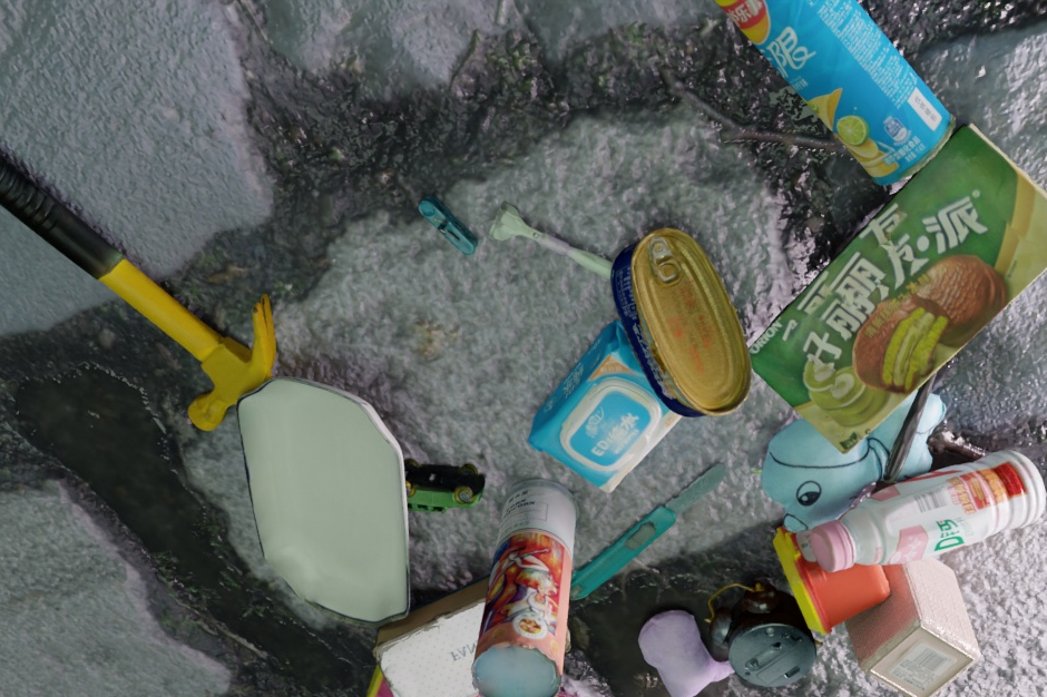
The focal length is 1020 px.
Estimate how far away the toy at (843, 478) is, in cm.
87.3
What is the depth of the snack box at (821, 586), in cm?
90.9
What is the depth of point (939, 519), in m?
0.821
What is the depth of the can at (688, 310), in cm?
78.4
